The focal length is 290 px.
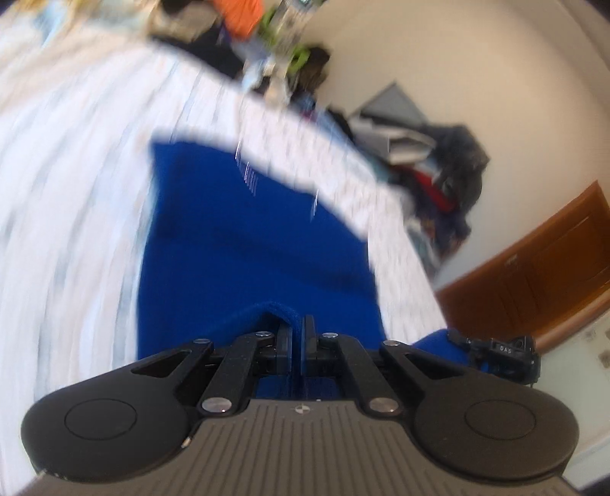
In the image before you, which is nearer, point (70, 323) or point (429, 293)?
point (70, 323)

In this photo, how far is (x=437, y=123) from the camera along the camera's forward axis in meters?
1.960

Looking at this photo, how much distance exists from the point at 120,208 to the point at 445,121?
2416 millimetres

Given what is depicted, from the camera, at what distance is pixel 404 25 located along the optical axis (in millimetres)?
1887

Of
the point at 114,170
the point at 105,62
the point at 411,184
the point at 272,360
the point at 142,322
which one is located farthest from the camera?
the point at 411,184

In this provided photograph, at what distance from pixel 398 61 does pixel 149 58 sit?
8.020 ft

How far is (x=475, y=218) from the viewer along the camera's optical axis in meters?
1.948

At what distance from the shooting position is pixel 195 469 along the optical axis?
0.127 ft

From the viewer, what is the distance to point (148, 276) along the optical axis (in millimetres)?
229

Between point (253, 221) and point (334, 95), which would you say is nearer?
point (253, 221)

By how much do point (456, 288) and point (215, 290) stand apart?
2333mm

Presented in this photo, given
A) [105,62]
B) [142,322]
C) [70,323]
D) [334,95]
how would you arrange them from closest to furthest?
[70,323] → [142,322] → [105,62] → [334,95]

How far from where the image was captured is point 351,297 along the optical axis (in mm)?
455

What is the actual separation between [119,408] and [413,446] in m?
0.067

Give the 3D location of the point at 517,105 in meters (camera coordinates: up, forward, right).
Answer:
(1.226, 1.547, 1.763)

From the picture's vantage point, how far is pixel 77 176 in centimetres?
21.1

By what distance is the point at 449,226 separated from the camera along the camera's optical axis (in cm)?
181.1

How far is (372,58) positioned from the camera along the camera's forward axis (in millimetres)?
2160

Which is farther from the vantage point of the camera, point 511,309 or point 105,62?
point 511,309

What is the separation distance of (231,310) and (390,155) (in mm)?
1643

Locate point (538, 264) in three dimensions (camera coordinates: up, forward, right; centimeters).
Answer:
(-6.1, 169.1, 192.5)

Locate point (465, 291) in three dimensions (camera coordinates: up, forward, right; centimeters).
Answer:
(-29.1, 208.5, 138.6)

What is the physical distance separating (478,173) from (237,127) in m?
1.900
